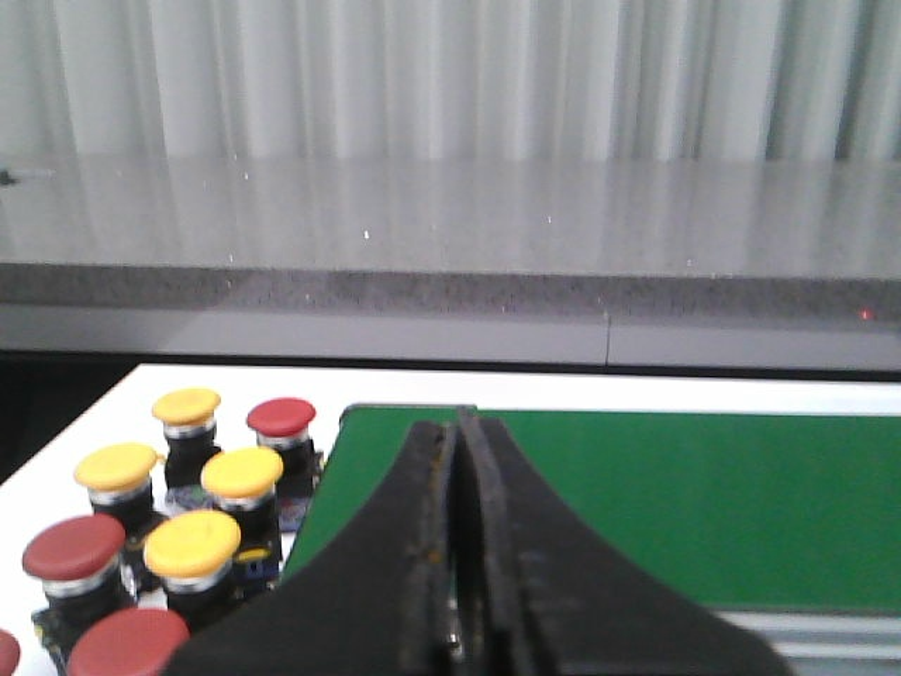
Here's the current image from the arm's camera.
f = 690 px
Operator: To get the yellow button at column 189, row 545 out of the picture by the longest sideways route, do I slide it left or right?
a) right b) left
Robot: a) right
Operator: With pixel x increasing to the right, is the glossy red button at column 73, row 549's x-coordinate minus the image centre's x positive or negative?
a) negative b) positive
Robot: a) negative
